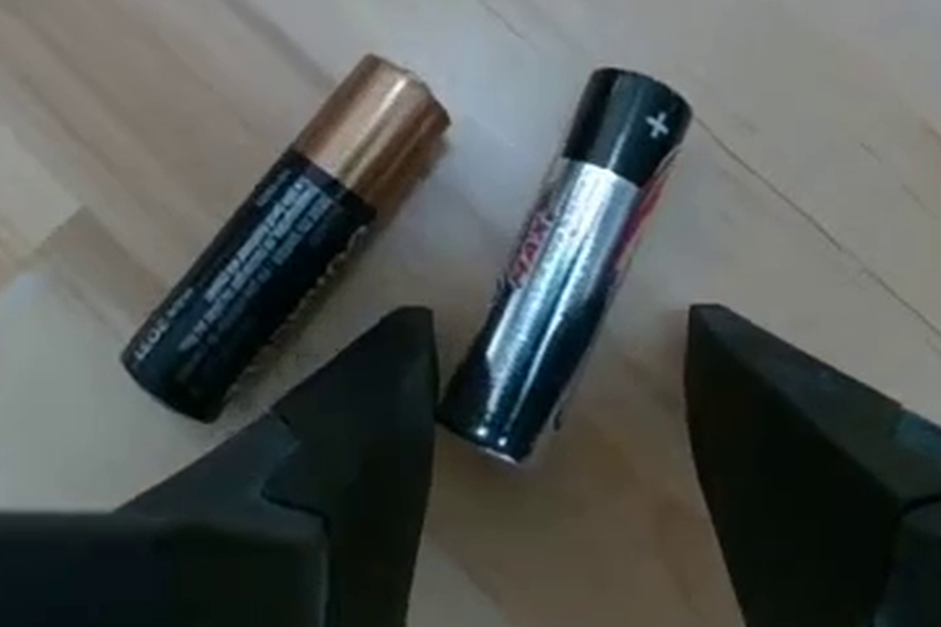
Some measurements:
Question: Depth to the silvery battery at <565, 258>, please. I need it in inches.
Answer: It's roughly 4.1 in from the lens.

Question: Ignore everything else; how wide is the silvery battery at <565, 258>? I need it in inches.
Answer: Looks like 0.5 in.

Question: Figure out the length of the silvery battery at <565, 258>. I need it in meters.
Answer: About 0.050 m, I think.

